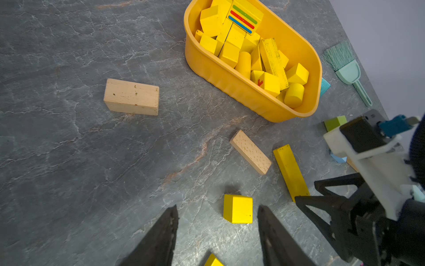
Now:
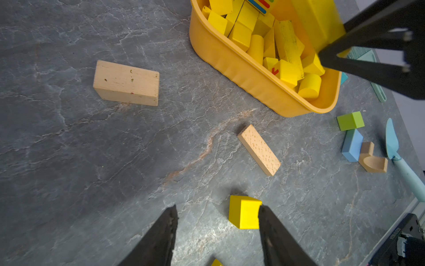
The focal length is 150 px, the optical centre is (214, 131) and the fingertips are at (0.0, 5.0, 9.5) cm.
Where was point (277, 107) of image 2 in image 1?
[265, 114]
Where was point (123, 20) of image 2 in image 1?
[128, 44]
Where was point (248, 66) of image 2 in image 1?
[235, 79]
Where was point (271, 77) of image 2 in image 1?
[256, 87]
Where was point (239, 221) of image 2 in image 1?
[231, 216]
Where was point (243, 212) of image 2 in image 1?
[235, 208]
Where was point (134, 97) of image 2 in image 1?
[137, 108]
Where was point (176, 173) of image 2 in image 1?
[174, 174]
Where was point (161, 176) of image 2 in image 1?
[160, 177]
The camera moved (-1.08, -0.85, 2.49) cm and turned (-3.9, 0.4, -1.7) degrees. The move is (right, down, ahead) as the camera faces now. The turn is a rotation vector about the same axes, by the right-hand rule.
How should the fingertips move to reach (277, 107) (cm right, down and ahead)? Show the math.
Match in image 1: (265, 114)
Lens distortion: small
With the camera's turn undone = (265, 114) rotated by (3.9, -0.4, 1.7) degrees = (265, 105)
Shift in x = 265 - 277 = -12 px
Pixels from centre = 265 - 214 = 51 px
Depth = (focal length * move right - pixels from centre * move ahead) / shift = (150 * (-1.08) - 51 * 2.49) / (-12) = (-162 - 126.99) / (-12) = -288.99 / (-12) = 24.1 cm
Right of the camera ≈ 10.1 cm
Down from the camera ≈ -3.5 cm
From the fingertips = (right, down, depth) - fingertips = (10.1, -3.5, 24.1) - (0.0, 5.0, 9.5) = (10.1, -8.5, 14.6) cm
Would the fingertips close on that exact spot? no
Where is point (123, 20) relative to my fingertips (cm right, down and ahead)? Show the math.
Match in image 1: (128, 44)
Lens distortion: small
With the camera's turn undone = (128, 44) rotated by (3.9, -0.4, 1.7) degrees = (126, 27)
Shift in y = 27 - 20 = 7 px, too small to triangulate
Estimated depth ≈ 19.6 cm
Right of the camera ≈ -12.0 cm
Down from the camera ≈ -13.6 cm
From the fingertips = (right, down, depth) - fingertips = (-12.0, -13.6, 19.6) - (0.0, 5.0, 9.5) = (-12.0, -18.6, 10.1) cm
Would the fingertips close on that exact spot? no
